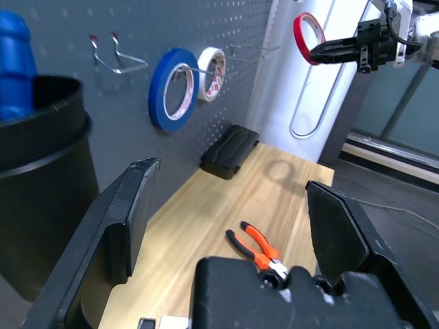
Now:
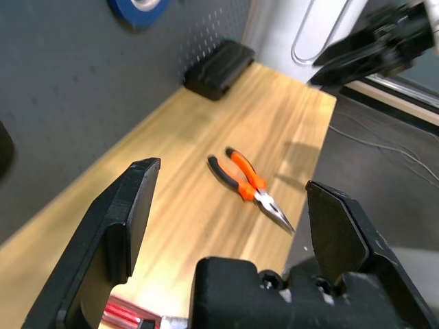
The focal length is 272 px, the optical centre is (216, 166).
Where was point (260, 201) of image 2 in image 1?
[274, 270]
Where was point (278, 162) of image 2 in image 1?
[288, 232]
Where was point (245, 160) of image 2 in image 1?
[258, 231]
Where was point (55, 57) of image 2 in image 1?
[112, 162]
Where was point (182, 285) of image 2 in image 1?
out of view
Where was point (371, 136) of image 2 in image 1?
[375, 197]
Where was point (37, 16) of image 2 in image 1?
[106, 137]
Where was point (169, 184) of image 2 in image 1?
[193, 257]
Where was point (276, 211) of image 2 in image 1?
hidden
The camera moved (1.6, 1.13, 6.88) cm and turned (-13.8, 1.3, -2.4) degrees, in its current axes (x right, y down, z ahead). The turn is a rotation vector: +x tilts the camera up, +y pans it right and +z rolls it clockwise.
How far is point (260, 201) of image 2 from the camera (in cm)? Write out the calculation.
Match in image 1: (274, 270)
Lens distortion: small
Without the rotation = (274, 270) rotated by (13.8, -1.3, 2.4) degrees = (262, 202)
Parallax in x = 262 - 260 = 2 px, too small to triangulate
Depth by eye ≈ 38.2 cm
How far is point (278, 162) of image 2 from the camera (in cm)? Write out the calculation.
Match in image 1: (288, 232)
Lens distortion: small
Without the rotation = (288, 232) rotated by (13.8, -1.3, 2.4) degrees = (278, 168)
Parallax in y = 168 - 162 = 6 px, too small to triangulate
Depth by eye ≈ 44.5 cm
